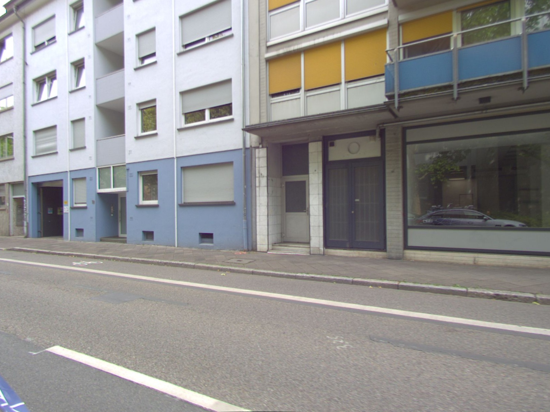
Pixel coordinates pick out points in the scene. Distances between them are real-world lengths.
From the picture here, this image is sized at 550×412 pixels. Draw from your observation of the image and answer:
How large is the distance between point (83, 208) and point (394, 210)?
1386cm

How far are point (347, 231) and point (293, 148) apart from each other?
343 centimetres

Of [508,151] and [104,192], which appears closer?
[508,151]

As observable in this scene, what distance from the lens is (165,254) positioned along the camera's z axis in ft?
37.8

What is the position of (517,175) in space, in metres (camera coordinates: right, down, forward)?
(12.80, -1.55, 18.68)

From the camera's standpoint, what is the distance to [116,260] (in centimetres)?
1090

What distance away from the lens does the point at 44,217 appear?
748 inches

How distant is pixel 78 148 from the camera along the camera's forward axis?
16.3 metres

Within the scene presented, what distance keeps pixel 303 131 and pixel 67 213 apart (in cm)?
1657

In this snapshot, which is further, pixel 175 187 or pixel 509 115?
pixel 175 187

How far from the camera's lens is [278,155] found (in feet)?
37.7

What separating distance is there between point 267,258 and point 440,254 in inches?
180

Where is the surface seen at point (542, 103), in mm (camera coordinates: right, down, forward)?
(5664, -2124, 7495)

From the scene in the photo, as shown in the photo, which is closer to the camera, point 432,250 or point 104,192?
point 432,250

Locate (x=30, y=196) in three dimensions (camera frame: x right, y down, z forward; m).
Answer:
(-13.48, -0.52, 18.35)

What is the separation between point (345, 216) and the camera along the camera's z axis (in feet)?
31.8

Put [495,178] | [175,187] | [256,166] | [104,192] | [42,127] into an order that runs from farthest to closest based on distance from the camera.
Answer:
[495,178] > [42,127] > [104,192] > [175,187] > [256,166]

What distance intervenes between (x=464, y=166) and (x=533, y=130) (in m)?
10.5

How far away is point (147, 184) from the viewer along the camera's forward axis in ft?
49.1

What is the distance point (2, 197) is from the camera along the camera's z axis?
66.1ft

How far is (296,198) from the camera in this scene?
11.4 meters

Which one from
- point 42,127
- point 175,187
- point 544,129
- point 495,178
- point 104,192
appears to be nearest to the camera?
point 544,129

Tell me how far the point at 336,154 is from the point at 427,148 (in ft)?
8.11
